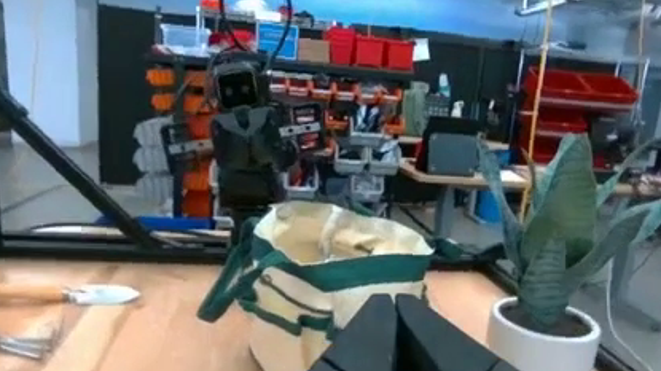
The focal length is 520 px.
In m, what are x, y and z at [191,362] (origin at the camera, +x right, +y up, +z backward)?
(-0.130, -0.166, -0.473)

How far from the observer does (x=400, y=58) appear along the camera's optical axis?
92.94 inches

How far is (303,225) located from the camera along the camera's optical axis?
510mm

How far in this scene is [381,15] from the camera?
5.327 meters

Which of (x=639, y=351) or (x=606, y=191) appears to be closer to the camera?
(x=606, y=191)

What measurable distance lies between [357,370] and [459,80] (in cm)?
526.0

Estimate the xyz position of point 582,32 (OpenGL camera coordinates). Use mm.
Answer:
(2492, 1505, -5186)

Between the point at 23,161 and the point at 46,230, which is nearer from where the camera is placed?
the point at 46,230

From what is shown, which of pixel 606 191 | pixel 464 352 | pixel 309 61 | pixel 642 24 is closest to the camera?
pixel 464 352

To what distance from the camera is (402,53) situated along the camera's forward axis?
7.743ft

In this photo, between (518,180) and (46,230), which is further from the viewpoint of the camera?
(518,180)

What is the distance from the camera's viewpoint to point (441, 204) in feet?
8.986

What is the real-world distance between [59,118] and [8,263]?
192.05 inches

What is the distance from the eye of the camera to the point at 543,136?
15.899 ft

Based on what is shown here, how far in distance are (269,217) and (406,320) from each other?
37.7cm

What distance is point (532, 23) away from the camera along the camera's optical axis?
5305 millimetres

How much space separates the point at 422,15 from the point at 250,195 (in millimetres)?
5018

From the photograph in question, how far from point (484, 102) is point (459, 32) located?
0.782 m

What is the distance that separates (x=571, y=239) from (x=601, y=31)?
220.22 inches

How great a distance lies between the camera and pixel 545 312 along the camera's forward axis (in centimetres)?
43.8

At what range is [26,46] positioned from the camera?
4990 mm

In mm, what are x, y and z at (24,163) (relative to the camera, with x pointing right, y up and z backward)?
(-2819, 199, -4804)

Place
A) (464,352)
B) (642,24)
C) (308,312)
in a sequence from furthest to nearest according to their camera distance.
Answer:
1. (642,24)
2. (308,312)
3. (464,352)
